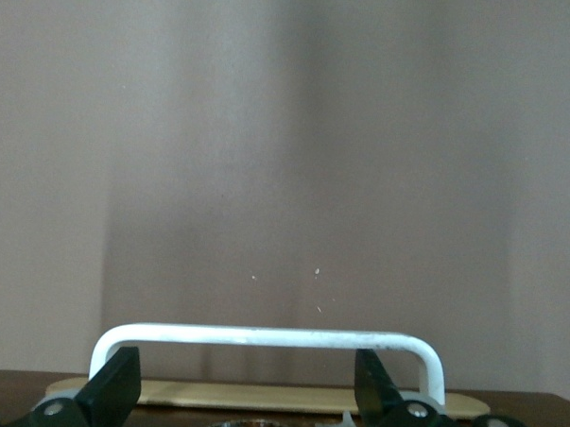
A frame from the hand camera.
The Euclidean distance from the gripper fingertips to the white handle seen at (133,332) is 2.4 in.
